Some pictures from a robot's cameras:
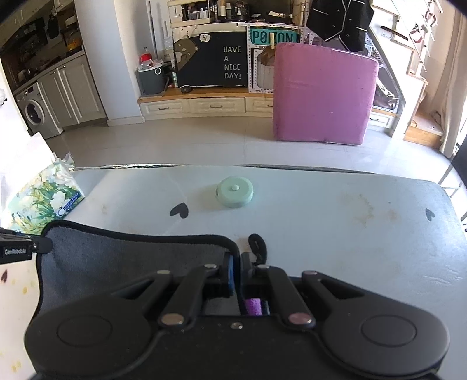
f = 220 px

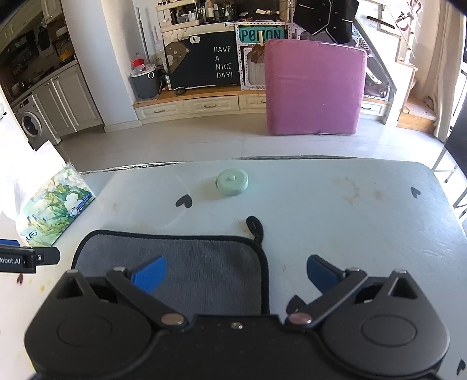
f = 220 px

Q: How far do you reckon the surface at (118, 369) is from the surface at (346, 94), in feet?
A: 6 ft
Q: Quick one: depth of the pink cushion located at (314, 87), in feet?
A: 4 ft
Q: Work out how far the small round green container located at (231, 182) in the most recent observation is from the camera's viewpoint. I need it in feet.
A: 1 ft
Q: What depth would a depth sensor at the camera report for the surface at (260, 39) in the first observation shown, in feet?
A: 4 ft
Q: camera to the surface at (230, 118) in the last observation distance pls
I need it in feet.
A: 6 ft
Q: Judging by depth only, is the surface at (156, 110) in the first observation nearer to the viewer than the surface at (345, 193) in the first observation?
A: No
